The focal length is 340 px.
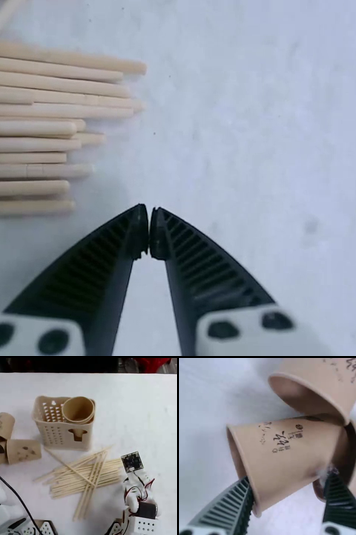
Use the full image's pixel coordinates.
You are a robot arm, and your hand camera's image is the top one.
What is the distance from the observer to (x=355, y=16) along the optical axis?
204 millimetres

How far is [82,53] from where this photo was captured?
0.479 feet

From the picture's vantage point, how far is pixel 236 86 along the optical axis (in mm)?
173

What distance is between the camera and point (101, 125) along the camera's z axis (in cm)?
14.8

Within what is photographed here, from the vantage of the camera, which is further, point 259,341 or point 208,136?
point 208,136

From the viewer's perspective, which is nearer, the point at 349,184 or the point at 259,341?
the point at 259,341

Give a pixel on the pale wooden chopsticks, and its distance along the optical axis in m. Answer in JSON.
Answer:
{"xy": [9, 141], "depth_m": 0.127}

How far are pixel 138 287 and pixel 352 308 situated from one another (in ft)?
0.380

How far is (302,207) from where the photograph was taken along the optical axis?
178 mm

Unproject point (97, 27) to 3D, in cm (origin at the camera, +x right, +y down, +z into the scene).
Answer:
(-3.7, -7.0, 15.3)

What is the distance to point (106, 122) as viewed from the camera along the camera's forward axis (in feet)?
0.488

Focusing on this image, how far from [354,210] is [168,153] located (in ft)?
0.355

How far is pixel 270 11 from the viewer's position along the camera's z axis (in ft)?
0.607

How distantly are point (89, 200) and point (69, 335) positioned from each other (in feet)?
0.252

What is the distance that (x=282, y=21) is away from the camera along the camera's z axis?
18.7 cm

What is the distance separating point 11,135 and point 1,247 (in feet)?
0.145

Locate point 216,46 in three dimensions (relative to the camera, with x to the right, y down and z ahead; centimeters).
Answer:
(1.9, -6.7, 17.2)

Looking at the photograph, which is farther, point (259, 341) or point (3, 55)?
point (3, 55)
